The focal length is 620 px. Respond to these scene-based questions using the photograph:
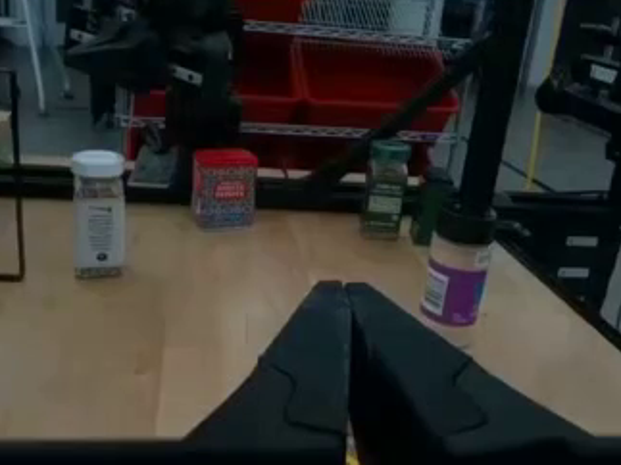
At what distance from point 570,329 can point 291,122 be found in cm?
160.1

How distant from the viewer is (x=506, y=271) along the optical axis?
26.18 inches

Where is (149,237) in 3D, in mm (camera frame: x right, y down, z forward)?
(-171, 5, 655)

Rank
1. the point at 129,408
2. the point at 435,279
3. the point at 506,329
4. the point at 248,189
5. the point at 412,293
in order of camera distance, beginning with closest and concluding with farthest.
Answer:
the point at 129,408 < the point at 435,279 < the point at 506,329 < the point at 412,293 < the point at 248,189

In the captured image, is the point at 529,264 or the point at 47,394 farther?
the point at 529,264

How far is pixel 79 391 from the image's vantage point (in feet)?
1.338

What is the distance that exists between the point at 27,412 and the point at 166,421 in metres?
0.085

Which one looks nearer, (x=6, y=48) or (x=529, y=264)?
(x=529, y=264)

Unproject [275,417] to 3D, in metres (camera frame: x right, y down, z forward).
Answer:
(-0.004, 0.018, 0.062)

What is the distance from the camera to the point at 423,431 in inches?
2.55

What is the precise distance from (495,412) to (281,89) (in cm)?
215.8

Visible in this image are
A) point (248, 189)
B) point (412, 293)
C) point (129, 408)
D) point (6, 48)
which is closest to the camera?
point (129, 408)

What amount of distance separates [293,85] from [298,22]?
0.214m

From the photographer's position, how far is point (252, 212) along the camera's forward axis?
2.300 feet

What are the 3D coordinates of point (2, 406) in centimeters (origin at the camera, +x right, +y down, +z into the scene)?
(-19.1, 10.8, 38.4)

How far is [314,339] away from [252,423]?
0.022 m

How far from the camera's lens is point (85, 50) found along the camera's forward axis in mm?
523

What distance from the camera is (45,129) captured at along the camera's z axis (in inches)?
147.91

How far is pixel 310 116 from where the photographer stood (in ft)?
6.756

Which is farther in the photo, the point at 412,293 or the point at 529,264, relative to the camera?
the point at 529,264

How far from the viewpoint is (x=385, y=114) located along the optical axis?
81.05 inches

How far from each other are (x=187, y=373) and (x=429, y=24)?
2158 millimetres

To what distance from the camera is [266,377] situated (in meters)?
0.072
